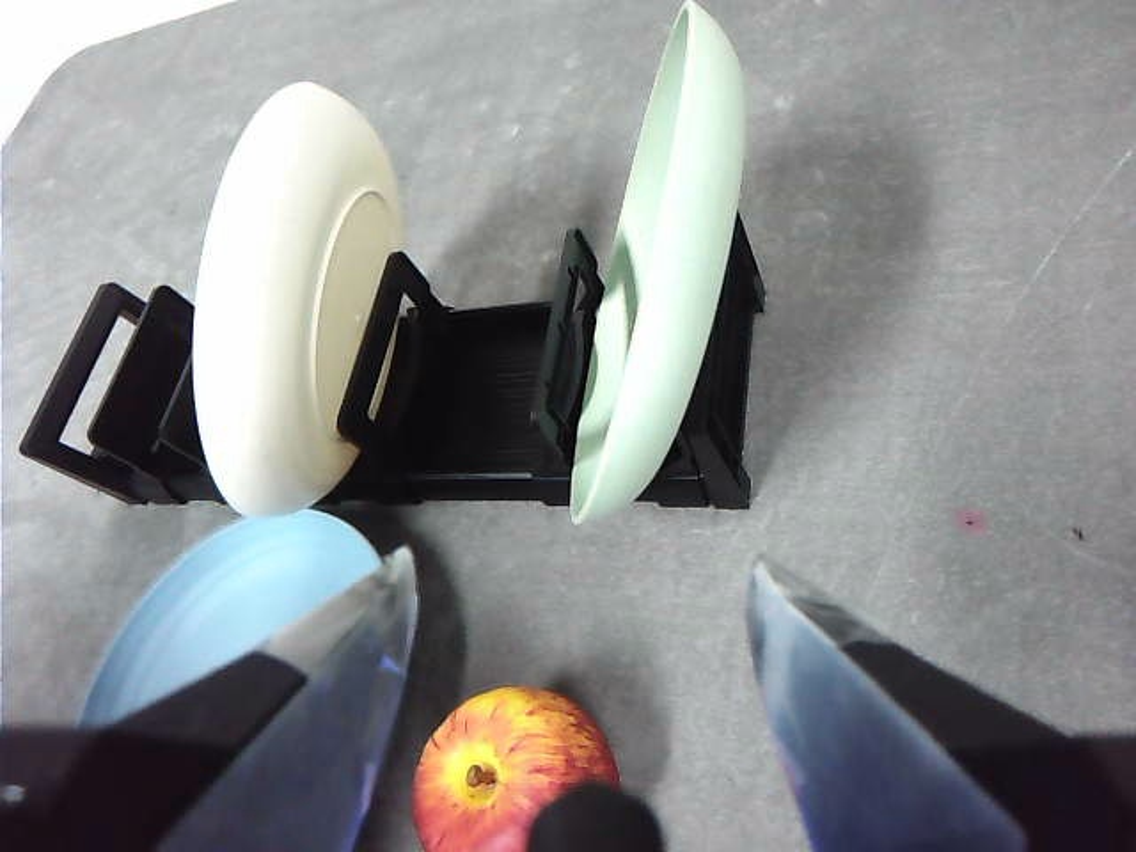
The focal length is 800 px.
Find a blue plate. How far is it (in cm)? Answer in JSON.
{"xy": [258, 575], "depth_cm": 43.6}
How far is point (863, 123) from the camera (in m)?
0.43
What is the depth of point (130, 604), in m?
0.48
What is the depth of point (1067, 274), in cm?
35.0
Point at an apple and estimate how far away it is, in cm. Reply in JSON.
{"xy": [515, 746], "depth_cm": 27.9}
